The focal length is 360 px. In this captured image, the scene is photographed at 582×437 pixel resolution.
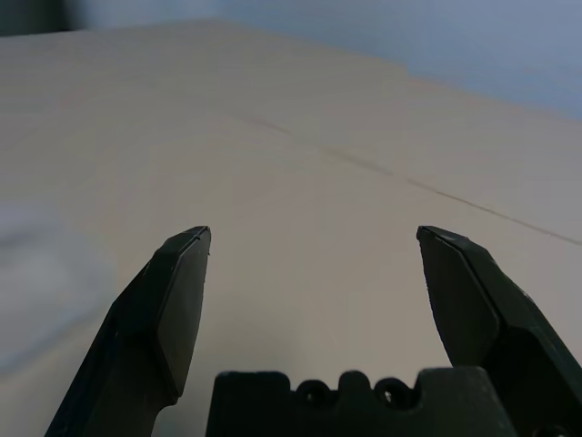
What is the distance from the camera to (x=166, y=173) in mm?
444

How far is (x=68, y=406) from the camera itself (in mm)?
61

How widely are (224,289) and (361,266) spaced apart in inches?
5.42

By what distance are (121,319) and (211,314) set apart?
0.722ft

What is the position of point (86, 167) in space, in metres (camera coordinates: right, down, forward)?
(-0.237, -0.059, 0.428)

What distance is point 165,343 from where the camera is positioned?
0.080 metres

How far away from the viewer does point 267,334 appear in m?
0.281

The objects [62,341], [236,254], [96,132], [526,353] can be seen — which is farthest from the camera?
[96,132]

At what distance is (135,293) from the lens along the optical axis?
3.28 inches

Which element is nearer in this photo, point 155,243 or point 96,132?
point 155,243

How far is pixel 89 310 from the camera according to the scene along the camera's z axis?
0.274 m

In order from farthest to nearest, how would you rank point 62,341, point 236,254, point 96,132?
point 96,132, point 236,254, point 62,341

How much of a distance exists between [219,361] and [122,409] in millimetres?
202

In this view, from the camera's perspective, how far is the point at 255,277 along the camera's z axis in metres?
0.327

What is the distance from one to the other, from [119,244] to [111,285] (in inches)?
2.03

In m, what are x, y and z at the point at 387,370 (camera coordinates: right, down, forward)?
(0.078, 0.116, 0.269)

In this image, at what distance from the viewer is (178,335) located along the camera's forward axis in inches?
3.48

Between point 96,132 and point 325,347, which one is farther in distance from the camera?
point 96,132

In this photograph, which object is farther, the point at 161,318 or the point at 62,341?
the point at 62,341

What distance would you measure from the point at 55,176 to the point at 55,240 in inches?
4.59

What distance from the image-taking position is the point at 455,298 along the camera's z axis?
10.0 cm

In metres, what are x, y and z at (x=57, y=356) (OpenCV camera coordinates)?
(-0.155, 0.096, 0.243)

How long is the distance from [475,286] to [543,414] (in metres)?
0.030
